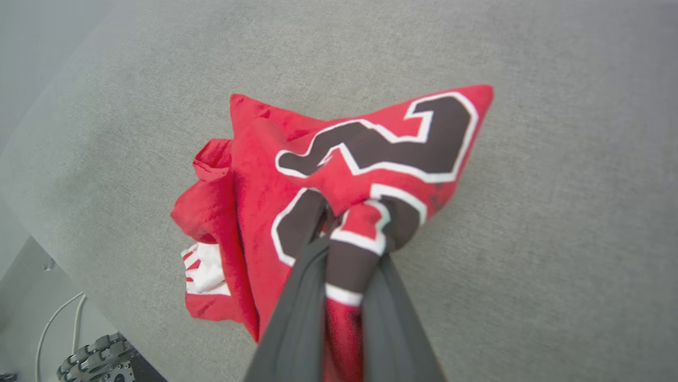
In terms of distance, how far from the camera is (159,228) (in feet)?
0.794

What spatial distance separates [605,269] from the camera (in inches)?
5.84

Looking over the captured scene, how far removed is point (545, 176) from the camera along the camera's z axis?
0.571 ft

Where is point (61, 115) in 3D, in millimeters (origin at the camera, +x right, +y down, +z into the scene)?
(-402, -102, 354)

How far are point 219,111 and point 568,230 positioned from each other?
1.026ft

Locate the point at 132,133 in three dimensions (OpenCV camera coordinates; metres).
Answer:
(-0.239, -0.062, 0.294)

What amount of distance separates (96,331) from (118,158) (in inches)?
24.01

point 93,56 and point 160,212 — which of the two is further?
point 93,56

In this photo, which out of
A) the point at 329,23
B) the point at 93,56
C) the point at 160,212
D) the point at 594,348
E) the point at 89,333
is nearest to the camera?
the point at 594,348

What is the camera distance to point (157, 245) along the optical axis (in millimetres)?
238

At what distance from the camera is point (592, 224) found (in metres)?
0.158

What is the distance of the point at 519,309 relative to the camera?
152 mm

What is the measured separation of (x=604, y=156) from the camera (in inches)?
6.73

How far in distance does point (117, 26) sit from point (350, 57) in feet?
1.502

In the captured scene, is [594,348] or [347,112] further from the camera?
[347,112]

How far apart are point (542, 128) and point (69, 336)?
104.2 cm

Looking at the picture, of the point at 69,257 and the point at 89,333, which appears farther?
the point at 89,333

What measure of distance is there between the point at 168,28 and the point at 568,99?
49.0 cm

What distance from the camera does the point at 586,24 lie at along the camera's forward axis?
22.1cm

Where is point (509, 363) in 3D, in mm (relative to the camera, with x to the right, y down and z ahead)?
(102, 104, 146)

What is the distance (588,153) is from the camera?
0.571 ft

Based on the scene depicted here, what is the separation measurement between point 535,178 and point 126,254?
35.9 cm

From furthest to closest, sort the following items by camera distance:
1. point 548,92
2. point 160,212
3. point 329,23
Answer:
point 329,23 → point 160,212 → point 548,92
